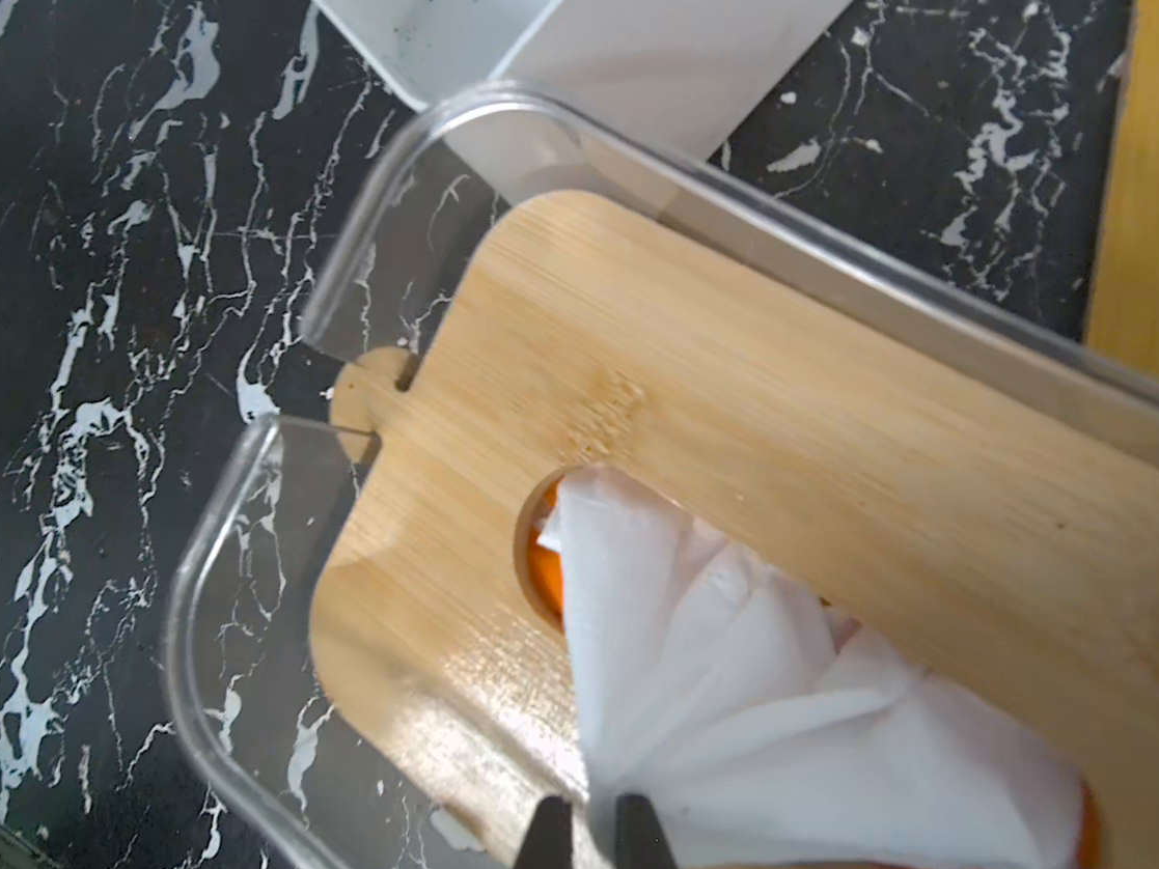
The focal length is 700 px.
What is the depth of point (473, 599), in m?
0.14
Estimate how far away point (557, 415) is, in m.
0.13
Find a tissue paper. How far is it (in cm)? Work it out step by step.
Position in the image: (801, 749)
Endpoints: (701, 866), (852, 622)
Apparent size = √((852 - 701)² + (866 - 622)²) = 287 px
True size ≈ 4.4 cm
Depth = focal length × true size / apparent size = 700 × 4.4 / 287 = 10.7 cm
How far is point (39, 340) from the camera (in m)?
0.29
